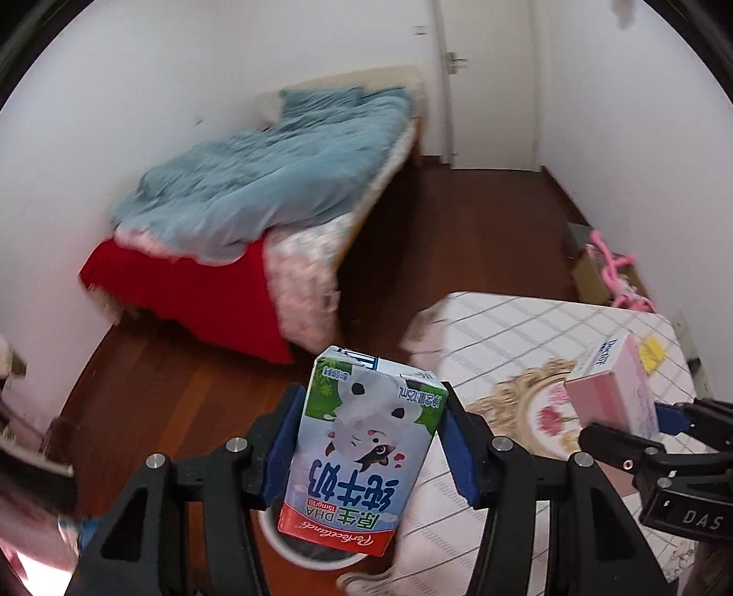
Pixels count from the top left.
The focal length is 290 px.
need distance the spot at (235, 265) to the spot at (363, 327)
In centimetres, please.
Answer: approximately 55 cm
For the spot at (210, 466) and the spot at (464, 240), which is farther from the camera?
Answer: the spot at (464, 240)
What distance separates the spot at (235, 265) from the camera, in centimetres?
Answer: approximately 73 cm
